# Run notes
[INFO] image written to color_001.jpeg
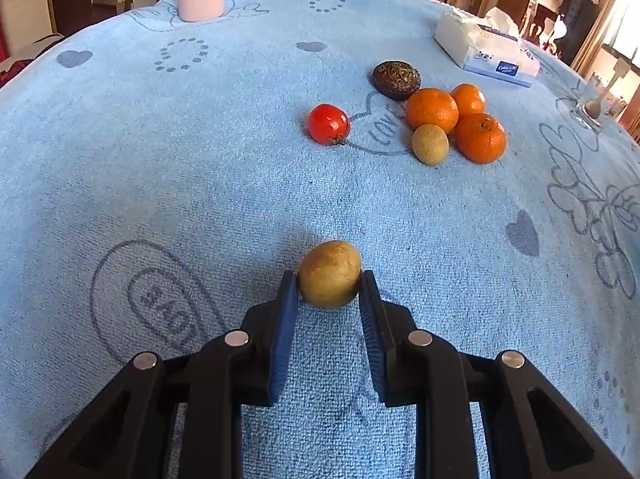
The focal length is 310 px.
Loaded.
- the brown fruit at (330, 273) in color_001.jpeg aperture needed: 1 in.
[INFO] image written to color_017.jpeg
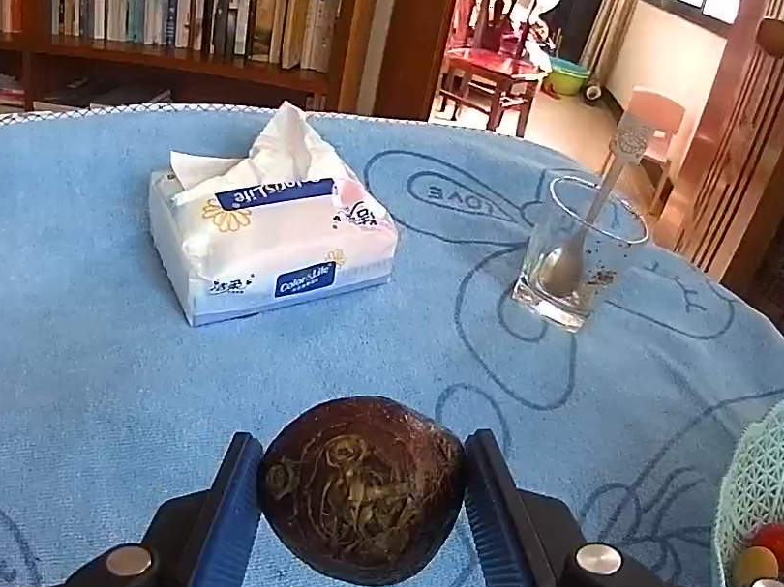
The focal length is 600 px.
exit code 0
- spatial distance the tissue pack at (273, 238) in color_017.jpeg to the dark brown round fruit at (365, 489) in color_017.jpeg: 9 in.
